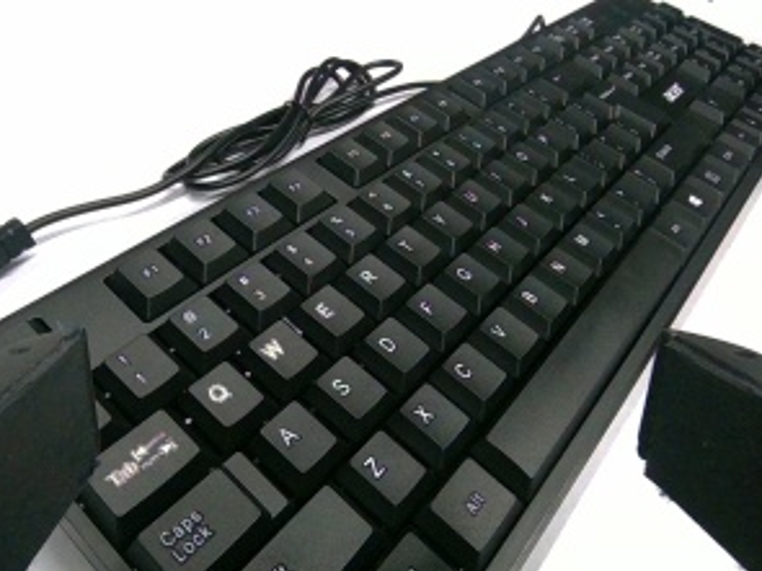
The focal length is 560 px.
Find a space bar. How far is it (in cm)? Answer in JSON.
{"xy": [517, 453], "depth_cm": 13.6}
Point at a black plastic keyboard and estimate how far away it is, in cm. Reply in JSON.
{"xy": [373, 339], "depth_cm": 14.9}
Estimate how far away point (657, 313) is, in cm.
17.9
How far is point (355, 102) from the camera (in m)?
0.247
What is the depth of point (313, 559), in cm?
11.4
